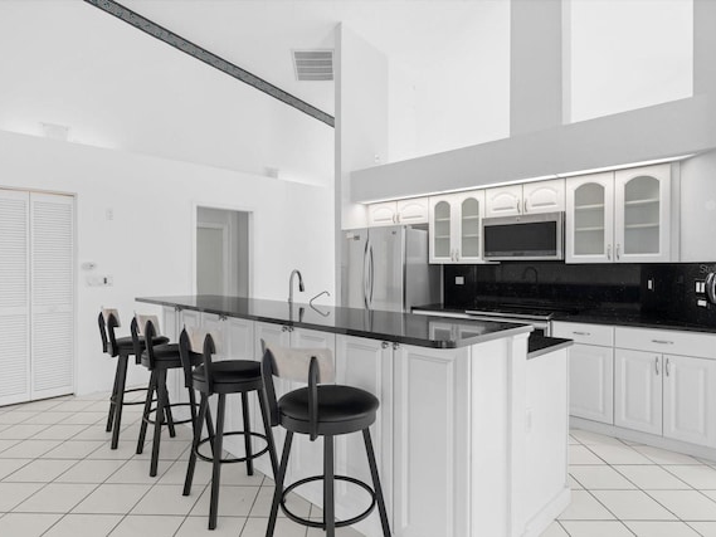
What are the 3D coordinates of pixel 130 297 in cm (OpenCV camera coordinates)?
(-251, 32, 497)

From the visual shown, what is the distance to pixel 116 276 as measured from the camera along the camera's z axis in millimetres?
4847

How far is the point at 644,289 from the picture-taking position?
4.01 meters

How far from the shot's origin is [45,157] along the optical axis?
4366 mm

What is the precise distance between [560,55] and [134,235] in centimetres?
459

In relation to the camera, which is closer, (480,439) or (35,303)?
(480,439)

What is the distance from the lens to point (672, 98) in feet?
15.0

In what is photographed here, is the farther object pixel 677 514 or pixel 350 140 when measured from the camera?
pixel 350 140

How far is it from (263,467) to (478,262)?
2973mm

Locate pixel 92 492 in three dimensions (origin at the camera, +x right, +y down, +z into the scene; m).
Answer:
(-1.56, 1.31, 2.64)

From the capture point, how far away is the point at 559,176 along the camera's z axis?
4.10 meters

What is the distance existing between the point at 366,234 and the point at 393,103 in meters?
2.72

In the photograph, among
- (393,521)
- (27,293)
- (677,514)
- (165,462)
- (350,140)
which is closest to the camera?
(393,521)

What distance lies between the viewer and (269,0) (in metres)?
4.74

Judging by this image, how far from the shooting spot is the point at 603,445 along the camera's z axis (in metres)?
3.44

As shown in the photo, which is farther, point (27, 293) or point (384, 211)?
point (384, 211)

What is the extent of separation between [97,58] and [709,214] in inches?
230

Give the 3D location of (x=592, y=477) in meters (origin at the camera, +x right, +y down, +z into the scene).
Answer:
(1.46, 1.31, 2.92)

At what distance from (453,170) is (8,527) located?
4331mm

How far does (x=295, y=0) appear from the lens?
15.7 feet

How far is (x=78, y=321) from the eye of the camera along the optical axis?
459cm

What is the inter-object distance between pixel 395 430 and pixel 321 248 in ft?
17.4

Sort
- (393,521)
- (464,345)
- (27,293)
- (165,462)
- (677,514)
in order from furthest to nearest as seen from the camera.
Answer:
1. (27,293)
2. (165,462)
3. (677,514)
4. (393,521)
5. (464,345)
